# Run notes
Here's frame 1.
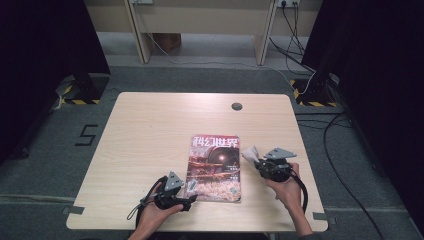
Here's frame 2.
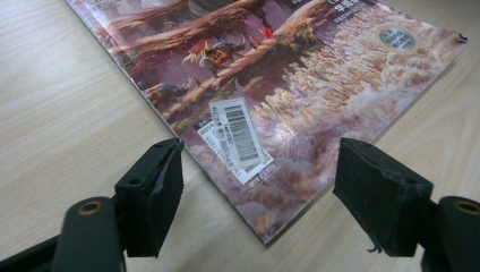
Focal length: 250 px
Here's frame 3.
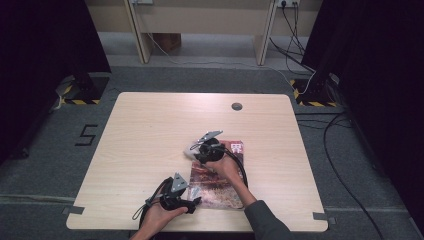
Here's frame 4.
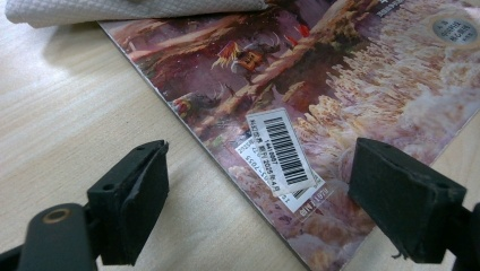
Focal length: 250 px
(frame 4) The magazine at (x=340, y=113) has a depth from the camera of 11.8 cm.
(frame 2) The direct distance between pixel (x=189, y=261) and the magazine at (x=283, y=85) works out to 10.1 cm.
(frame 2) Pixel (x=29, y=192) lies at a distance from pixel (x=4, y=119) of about 4.7 cm.
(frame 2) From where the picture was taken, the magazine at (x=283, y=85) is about 14.2 cm away.
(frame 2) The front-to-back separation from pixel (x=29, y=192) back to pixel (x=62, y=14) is 6.0 cm.
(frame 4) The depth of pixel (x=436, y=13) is 15.6 cm.
